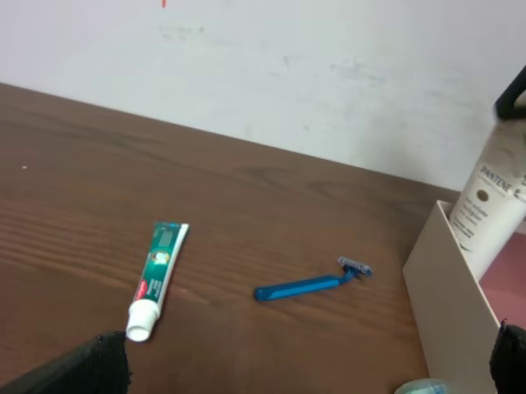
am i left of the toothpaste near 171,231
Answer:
No.
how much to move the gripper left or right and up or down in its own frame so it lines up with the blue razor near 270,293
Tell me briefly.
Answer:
Shift 1.1 inches left and 5.4 inches down.
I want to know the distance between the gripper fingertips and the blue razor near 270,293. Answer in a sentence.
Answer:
From the fingertips, the distance to the blue razor near 270,293 comes to 9.5 inches.
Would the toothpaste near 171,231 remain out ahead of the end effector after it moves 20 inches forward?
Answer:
No.
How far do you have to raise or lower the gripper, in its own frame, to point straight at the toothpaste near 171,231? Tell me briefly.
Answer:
Go 4.0 inches down.
